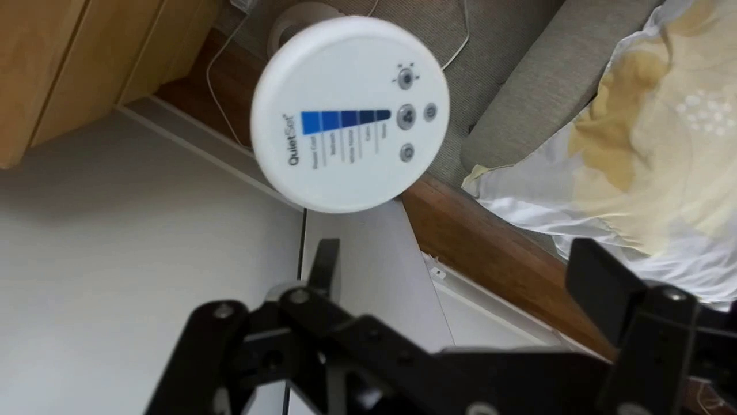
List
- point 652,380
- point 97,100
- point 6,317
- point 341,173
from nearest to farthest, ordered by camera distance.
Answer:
point 652,380
point 341,173
point 6,317
point 97,100

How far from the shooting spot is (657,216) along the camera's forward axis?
0.673m

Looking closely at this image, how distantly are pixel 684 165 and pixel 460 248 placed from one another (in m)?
0.828

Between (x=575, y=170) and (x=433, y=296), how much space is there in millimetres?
373

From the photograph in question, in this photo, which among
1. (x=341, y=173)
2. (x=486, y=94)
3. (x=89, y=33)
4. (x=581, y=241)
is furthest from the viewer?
(x=486, y=94)

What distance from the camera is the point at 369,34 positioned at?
23.1 centimetres

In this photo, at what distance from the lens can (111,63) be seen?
55.3cm

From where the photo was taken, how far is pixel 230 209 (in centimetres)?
85.9

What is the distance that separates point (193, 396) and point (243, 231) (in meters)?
0.775

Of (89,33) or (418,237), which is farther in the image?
(418,237)

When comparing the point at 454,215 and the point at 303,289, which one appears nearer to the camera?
the point at 303,289

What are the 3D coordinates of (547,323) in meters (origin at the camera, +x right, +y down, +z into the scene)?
(0.672, 0.436, 1.618)

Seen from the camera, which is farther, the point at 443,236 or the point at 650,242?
the point at 443,236

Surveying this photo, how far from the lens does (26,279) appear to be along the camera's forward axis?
457 mm

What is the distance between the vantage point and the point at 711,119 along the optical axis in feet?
2.044

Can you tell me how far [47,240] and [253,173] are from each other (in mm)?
589

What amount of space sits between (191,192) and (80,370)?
1.483 ft

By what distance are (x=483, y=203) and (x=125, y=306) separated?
649 mm

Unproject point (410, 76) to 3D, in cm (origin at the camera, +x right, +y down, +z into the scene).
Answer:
(2.4, -8.1, 25.9)

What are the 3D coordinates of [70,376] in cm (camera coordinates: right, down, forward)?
(-28.9, 16.0, 40.6)

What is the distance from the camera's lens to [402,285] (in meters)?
0.850

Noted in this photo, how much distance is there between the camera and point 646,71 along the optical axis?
0.691 m

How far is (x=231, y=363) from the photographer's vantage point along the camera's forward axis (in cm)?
9.6
